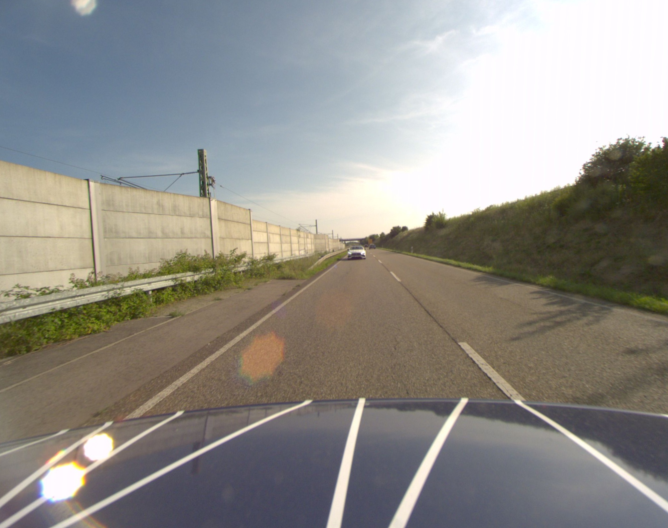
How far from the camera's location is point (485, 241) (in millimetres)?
22816

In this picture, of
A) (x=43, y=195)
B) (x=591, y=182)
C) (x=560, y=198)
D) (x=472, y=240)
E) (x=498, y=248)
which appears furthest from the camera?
(x=472, y=240)

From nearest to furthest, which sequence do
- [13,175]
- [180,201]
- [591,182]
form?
1. [13,175]
2. [180,201]
3. [591,182]

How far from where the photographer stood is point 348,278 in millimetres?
14668

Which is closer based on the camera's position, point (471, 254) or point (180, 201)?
point (180, 201)

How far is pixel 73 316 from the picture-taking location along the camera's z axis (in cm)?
629

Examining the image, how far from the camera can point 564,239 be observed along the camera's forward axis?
43.7 ft

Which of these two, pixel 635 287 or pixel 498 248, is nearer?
pixel 635 287

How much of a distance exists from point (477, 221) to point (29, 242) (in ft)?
107

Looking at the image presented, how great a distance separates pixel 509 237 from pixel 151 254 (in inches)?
813

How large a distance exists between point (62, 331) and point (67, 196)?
260 inches

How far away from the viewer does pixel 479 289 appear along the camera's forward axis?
349 inches

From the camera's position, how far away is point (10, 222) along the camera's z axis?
8.92m

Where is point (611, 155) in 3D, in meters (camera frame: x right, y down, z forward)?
(15.33, -5.97, 14.89)

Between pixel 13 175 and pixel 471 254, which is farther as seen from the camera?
pixel 471 254

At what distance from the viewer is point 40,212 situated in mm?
9682

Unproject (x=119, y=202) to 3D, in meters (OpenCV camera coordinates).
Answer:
(-7.93, -2.37, 12.12)

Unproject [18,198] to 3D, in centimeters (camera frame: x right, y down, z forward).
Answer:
(-854, -185, 912)

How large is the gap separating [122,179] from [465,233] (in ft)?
95.6

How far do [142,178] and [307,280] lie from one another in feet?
40.9

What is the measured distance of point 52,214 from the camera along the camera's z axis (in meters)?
10.00

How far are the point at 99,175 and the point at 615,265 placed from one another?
79.9 feet

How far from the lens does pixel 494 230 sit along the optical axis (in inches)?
942
